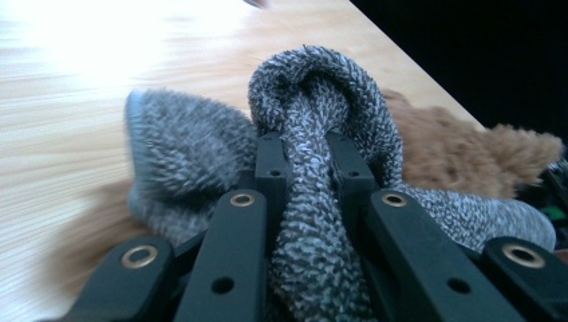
Depth estimate for the surface at (440, 236), please.
A) 1.6cm
B) 6.1cm
C) 0.8cm
D) 3.1cm
-> B)
is the surface at (298, 290) behind the surface at (385, 130) depth-wise
A) No
B) Yes
-> A)
what's the real distance the surface at (359, 256) to the surface at (440, 101)
A) 48.5cm
B) 91.7cm
-> A)
What's the camera's distance to the surface at (440, 101)?
A) 94.0cm
B) 184.1cm
C) 48.0cm
-> C)
distance from camera to the surface at (79, 183)?
A) 31.9cm
B) 18.8cm
-> B)
Calculate the distance from the surface at (440, 236) to the surface at (219, 234).
A) 6.9cm
B) 4.7cm
C) 10.1cm
-> B)
Can you measure the surface at (385, 130) to the surface at (298, 290)?
A) 1.5cm
B) 7.2cm
C) 0.7cm
D) 3.3cm
-> B)
